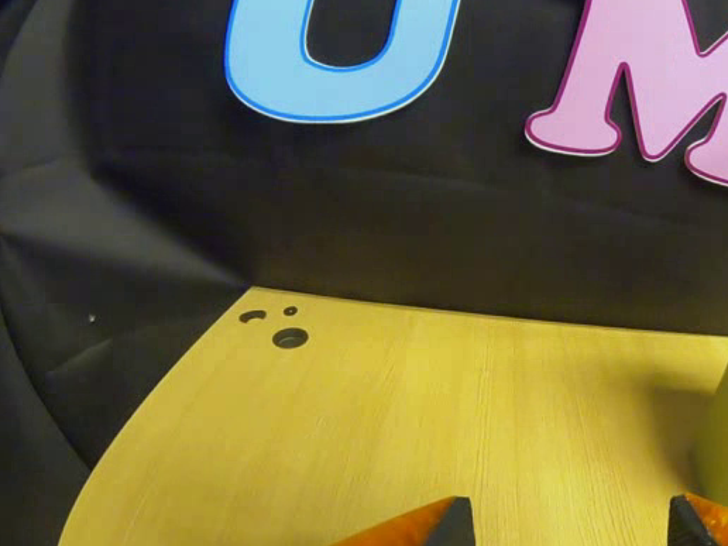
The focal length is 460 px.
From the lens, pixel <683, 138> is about 44.3 cm away.
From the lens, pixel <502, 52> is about 46.4 cm away.
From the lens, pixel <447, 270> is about 66.6 cm away.
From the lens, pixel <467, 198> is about 58.8 cm away.
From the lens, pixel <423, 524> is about 12.2 cm away.
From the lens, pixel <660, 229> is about 51.6 cm away.
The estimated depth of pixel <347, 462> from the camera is 46.0 cm.
